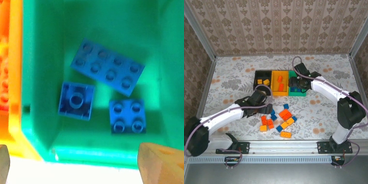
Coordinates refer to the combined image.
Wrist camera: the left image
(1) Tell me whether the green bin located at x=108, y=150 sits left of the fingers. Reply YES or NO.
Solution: NO
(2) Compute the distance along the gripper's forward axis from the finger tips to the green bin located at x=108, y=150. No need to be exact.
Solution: 45 millimeters
